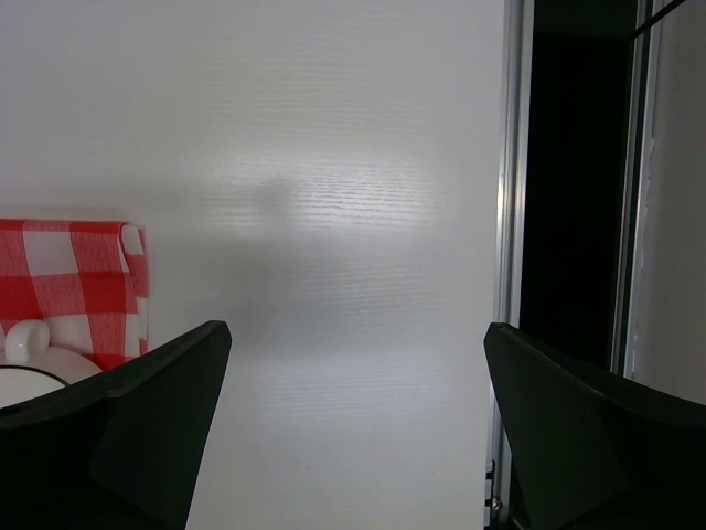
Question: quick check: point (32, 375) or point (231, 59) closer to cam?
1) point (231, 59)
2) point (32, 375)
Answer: 2)

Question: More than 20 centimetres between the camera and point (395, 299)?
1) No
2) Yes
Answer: 2)

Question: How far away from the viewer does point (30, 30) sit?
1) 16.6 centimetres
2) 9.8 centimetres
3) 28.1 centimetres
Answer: 3)

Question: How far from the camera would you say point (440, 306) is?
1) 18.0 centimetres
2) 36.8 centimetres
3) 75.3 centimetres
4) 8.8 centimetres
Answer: 2)

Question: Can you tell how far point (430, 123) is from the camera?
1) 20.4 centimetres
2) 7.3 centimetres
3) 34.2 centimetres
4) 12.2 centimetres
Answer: 3)

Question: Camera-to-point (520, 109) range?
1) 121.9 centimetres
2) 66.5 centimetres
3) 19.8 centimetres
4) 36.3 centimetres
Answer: 4)

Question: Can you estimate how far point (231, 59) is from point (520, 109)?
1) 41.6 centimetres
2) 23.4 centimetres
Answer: 2)

